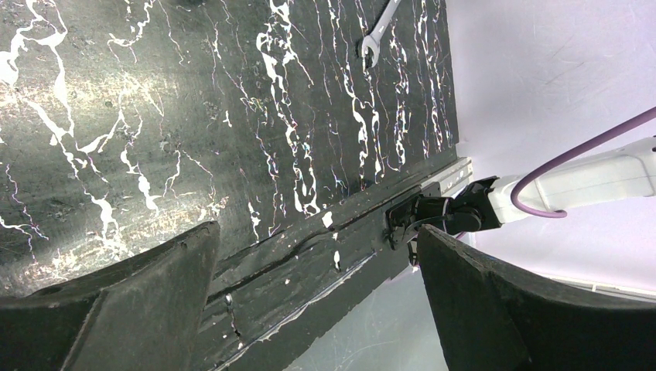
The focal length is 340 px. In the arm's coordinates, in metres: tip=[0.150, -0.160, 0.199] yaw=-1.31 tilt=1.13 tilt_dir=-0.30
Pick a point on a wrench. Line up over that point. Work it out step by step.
Wrench: at (372, 39)
Spot straight below the gripper: (146, 209)
Offset right in the image ~ 0.317 m
Offset up in the image ~ 0.244 m
Image right, in the arm's axes = (cos(yaw), sin(yaw)) = (cos(-1.31), sin(-1.31)) = (0.258, -0.966)
Image up, in the arm's axes = (-sin(yaw), cos(yaw)) = (0.966, 0.258)
Move = offset right * image right + offset up * image up = 0.317 * (0.258, -0.966) + 0.244 * (0.966, 0.258) = (0.317, -0.243) m
Target = tip + move = (0.150, -0.160) + (0.317, -0.243) = (0.467, -0.403) m
Distance to move = sqrt(0.317**2 + (-0.243)**2) = 0.399 m
Lined up before the move (within 0.02 m)? 0.399 >= 0.02, so no
